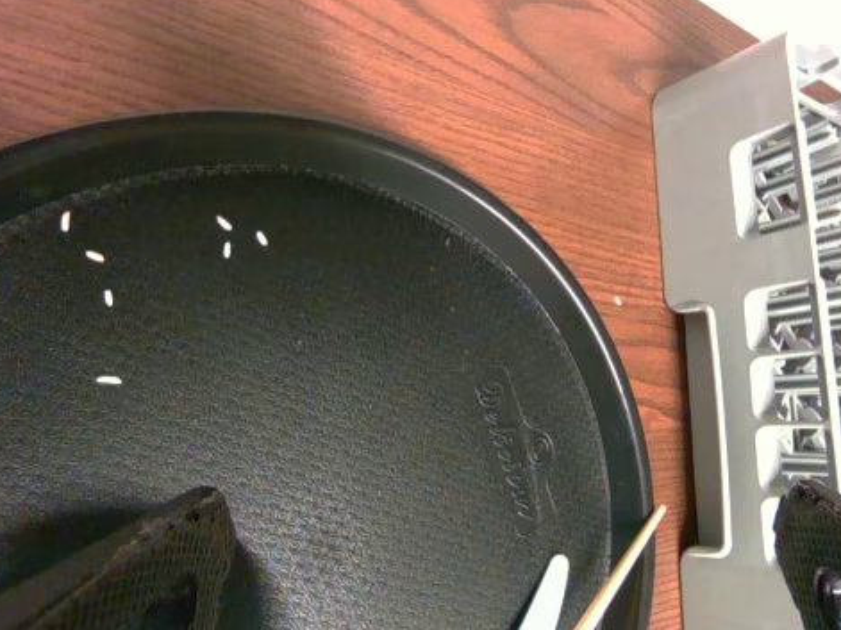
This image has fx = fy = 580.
(1) Distance the end effector must still advance to come level with the wooden chopstick? Answer in a sentence.
Solution: I'd say 5 inches.
(2) In order to align with the wooden chopstick, should the arm translate left or right? Tell me briefly.
Solution: Confirmed: right.
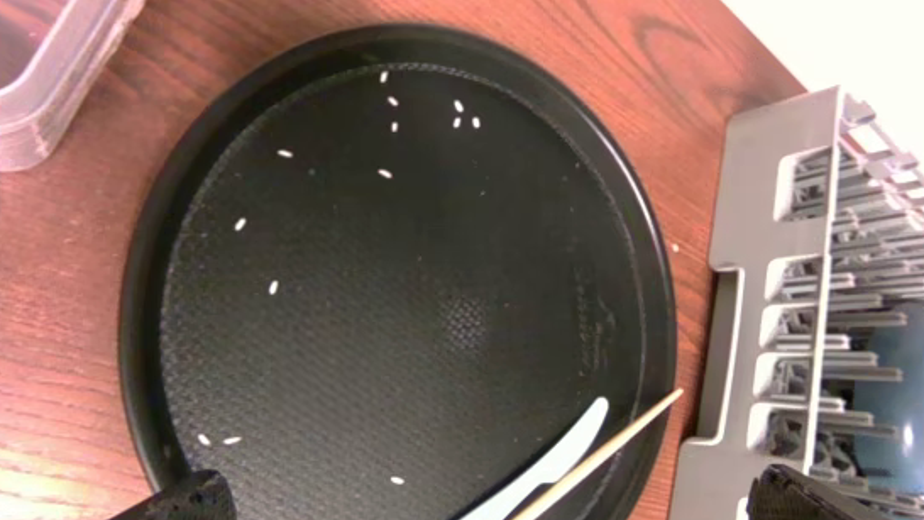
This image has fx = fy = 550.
(3) Distance the end effector must still advance to come level with the textured round black tray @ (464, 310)? Answer in a sentence.
Solution: I'd say 9 inches.
(4) In order to align with the textured round black tray, should the arm translate left or right? Tell me briefly.
Solution: Confirmed: left.
